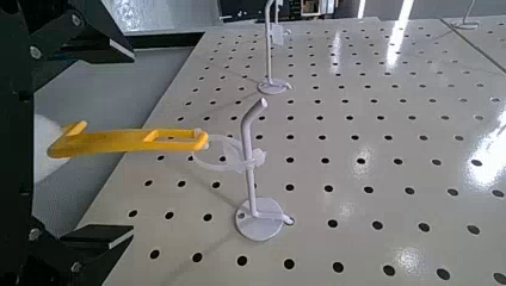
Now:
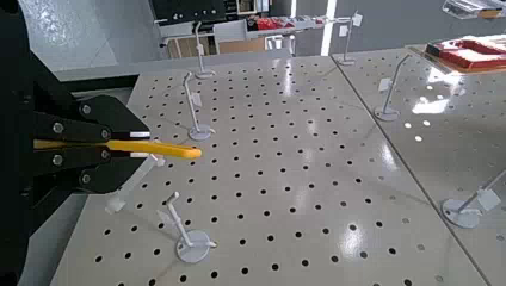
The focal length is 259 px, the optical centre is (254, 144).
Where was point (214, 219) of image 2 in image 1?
[289, 187]
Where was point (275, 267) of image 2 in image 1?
[388, 270]
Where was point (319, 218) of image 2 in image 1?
[456, 208]
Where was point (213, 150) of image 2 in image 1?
[288, 106]
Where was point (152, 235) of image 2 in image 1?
[203, 195]
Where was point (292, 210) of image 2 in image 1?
[409, 191]
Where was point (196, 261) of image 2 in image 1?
[262, 239]
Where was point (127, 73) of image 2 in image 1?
[190, 31]
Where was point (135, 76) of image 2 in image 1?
[200, 34]
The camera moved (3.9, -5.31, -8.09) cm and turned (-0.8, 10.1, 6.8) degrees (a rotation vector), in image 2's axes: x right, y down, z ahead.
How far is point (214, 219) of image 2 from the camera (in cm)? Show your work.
In image 1: (289, 187)
Lens distortion: small
Without the rotation = (289, 187) rotated by (0.8, -10.1, -6.8) degrees = (248, 181)
Shift in y = 181 - 219 = -38 px
Pixels from centre = 181 - 144 = 37 px
Depth = (focal length * move down - pixels from centre * move ahead) / shift = (259 * (-5.31) - 37 * (-8.09)) / (-38) = (-1375.29 - (-299.33)) / (-38) = -1075.96 / (-38) = 28.3 cm
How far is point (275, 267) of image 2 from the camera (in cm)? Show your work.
In image 1: (388, 270)
Lens distortion: small
Without the rotation = (388, 270) rotated by (0.8, -10.1, -6.8) degrees = (346, 244)
Shift in x = 346 - 275 = 71 px
Pixels from centre = 346 - 254 = 92 px
Depth = (focal length * move right - pixels from centre * move ahead) / shift = (259 * 3.9 - 92 * (-8.09)) / 71 = (1010.1 - (-744.28)) / 71 = 1754.38 / 71 = 24.7 cm
